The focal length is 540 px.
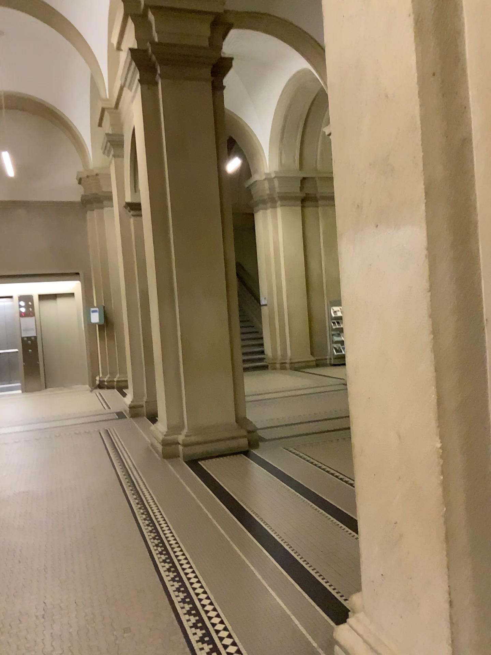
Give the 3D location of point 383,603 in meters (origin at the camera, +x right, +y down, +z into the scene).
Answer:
(0.50, 1.02, 1.96)

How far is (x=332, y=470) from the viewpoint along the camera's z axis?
4.72 m

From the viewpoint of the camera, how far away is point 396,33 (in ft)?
5.44

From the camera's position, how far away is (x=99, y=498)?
441 centimetres

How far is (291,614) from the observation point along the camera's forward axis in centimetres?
262

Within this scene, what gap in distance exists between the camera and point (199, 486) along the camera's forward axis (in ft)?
15.1

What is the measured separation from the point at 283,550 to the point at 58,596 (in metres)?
1.29

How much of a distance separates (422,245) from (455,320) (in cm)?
24

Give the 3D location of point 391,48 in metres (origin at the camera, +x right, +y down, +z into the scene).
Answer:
(0.45, -0.84, 1.68)

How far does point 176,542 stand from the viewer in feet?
11.5

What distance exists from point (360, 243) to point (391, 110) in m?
0.45

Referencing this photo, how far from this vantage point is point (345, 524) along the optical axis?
363cm

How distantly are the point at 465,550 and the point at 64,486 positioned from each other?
12.9 feet

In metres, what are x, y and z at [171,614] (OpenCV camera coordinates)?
(-0.36, 1.45, 2.69)

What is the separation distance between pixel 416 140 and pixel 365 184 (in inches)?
11.4

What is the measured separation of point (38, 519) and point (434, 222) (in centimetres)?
367

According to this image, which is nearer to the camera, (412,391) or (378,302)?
(412,391)

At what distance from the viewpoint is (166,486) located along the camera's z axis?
4645mm

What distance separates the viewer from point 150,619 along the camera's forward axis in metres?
2.66
